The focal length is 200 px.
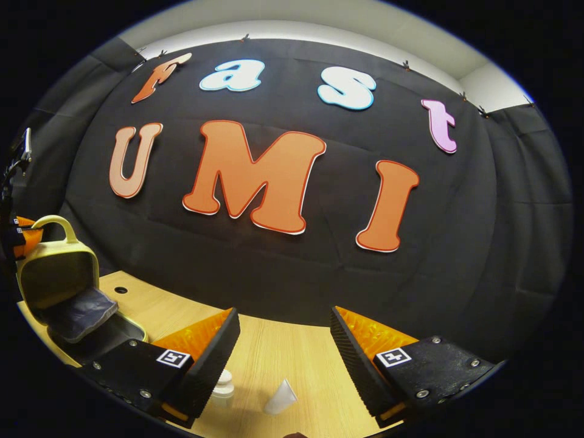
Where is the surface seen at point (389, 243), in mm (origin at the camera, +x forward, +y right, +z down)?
(521, 285, 77)

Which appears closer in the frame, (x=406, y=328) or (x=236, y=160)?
(x=236, y=160)

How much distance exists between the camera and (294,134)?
1.581 feet

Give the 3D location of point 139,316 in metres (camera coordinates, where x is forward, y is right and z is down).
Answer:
(0.386, -0.463, 0.332)

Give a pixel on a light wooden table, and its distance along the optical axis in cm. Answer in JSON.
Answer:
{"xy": [280, 359], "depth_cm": 40.3}

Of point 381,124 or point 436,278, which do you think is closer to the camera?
point 381,124

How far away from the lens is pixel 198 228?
20.32 inches

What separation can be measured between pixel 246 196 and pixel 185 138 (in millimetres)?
293

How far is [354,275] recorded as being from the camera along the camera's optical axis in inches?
21.22

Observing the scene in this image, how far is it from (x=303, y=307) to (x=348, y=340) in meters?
0.537

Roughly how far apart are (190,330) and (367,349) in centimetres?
10.7

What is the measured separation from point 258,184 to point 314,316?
50.4 centimetres

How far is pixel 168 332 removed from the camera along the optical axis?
0.380 meters

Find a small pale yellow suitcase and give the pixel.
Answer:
(58,274)

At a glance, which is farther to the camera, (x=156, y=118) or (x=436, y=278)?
(x=436, y=278)

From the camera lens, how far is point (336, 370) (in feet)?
1.216

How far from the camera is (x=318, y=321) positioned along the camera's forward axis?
1.933 feet

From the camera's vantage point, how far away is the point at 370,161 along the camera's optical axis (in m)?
0.494

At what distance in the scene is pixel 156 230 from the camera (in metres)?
0.519
